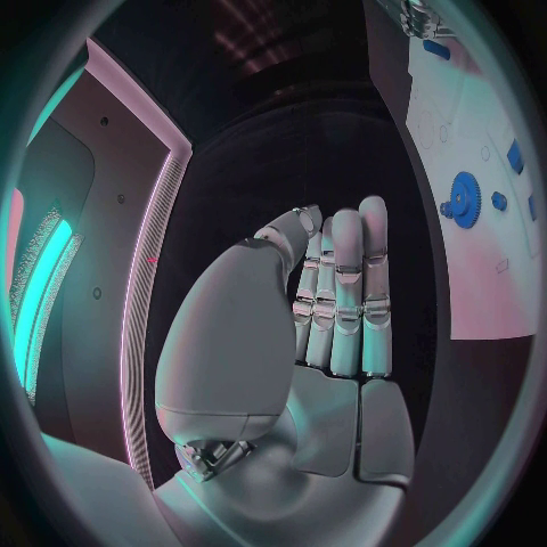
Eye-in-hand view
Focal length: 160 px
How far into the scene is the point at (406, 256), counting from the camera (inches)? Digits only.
14.8
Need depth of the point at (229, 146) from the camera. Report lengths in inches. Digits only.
40.3
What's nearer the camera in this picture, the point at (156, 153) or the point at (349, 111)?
point at (349, 111)
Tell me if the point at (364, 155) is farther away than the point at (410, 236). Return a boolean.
True
